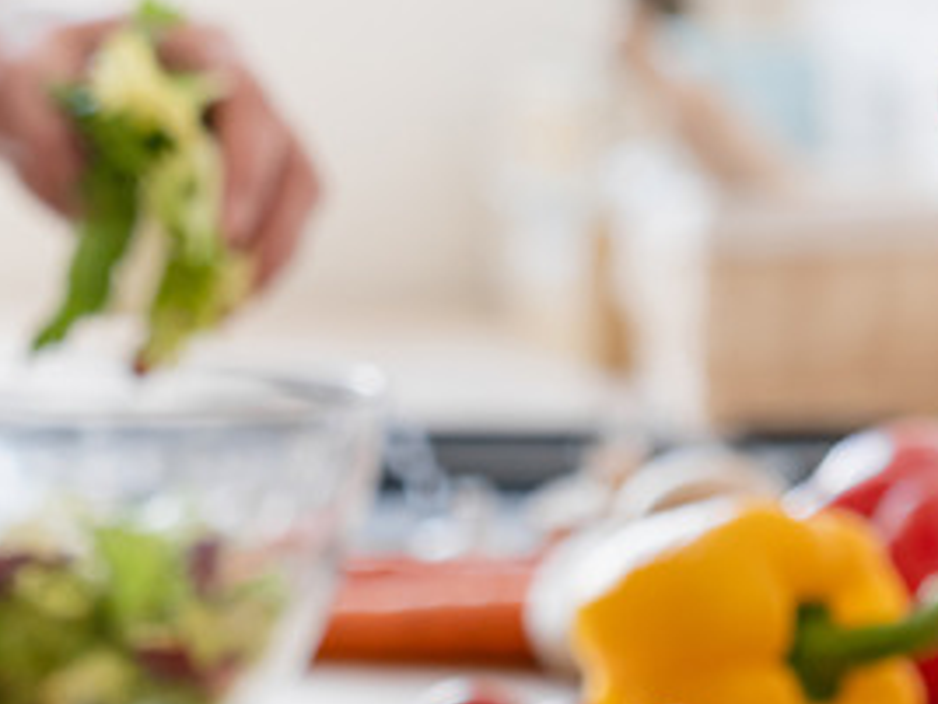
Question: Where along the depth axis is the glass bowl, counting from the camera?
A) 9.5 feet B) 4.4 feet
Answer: B

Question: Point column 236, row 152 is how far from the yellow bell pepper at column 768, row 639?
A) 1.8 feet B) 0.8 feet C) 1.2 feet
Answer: B

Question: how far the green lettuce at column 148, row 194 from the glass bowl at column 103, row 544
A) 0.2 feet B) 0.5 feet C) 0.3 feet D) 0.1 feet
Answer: B

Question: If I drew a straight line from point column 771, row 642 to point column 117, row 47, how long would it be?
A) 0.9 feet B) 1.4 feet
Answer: A

